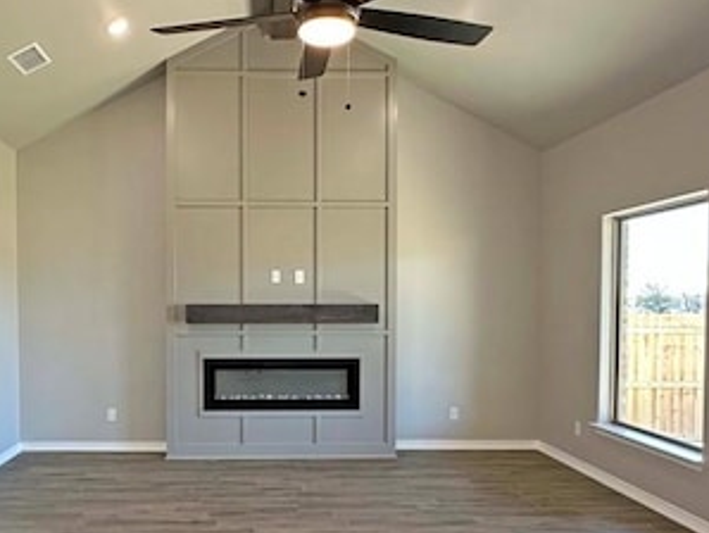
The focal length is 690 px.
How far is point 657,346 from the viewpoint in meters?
5.36

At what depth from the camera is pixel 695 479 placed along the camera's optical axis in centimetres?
450

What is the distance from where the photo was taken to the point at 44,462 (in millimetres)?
5588

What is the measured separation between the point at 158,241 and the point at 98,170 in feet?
2.86

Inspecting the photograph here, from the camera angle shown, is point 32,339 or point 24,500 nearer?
point 24,500

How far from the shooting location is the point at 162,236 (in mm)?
6375

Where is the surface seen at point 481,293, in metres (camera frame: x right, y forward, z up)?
(1.17, 6.85, -0.29)

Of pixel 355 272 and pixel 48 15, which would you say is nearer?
pixel 48 15

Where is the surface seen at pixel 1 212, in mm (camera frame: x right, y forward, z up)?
(-3146, 5813, 468)

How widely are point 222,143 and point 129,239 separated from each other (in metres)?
1.26

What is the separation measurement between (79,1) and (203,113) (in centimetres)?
197

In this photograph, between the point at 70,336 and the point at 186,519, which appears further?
the point at 70,336

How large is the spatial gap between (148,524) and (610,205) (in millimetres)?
4199

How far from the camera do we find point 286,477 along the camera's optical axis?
538 cm

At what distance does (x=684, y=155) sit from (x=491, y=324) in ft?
8.28

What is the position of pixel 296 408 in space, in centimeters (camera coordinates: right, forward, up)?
(-56, 613, -129)

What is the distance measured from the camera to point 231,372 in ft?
20.2

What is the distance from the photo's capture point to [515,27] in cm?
490

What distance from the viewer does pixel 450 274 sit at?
6818 mm

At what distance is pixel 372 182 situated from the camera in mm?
6363

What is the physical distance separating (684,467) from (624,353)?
1330 millimetres
